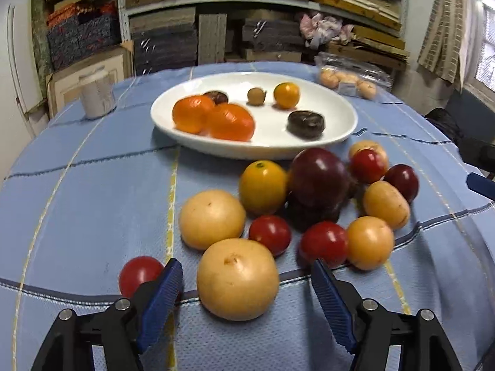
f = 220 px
The depth of the pale yellow fruit near 237,270 relative to the white plate near 259,147, from the camera's perspective: closer.
The way the red tomato near 268,229 must go, vertically in the frame, to land at the white plate near 259,147 is up.
Looking at the image, the pale yellow fruit near 237,270 is positioned relative to the white plate near 259,147 in this vertical direction: down.
